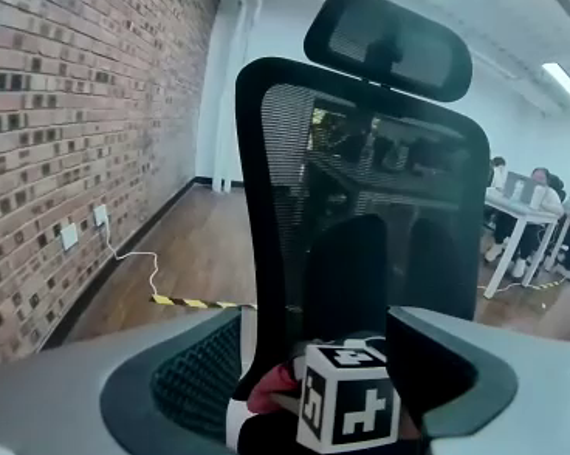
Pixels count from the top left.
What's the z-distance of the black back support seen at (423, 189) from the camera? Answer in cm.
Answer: 37.1
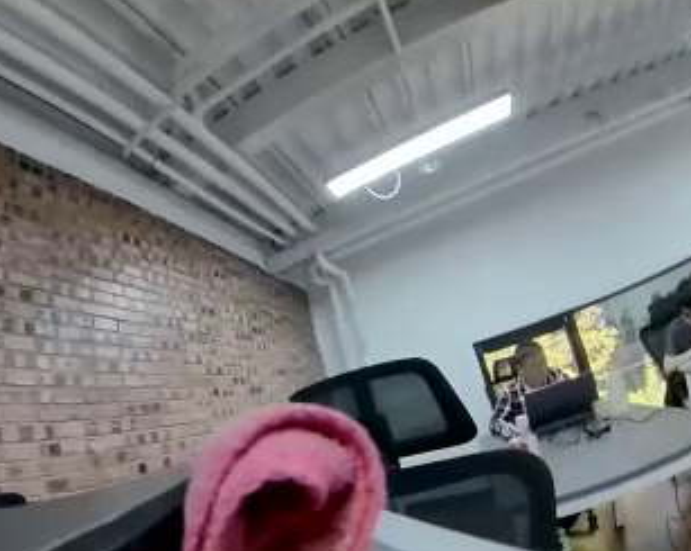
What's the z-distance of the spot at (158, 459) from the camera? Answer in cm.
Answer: 111.5
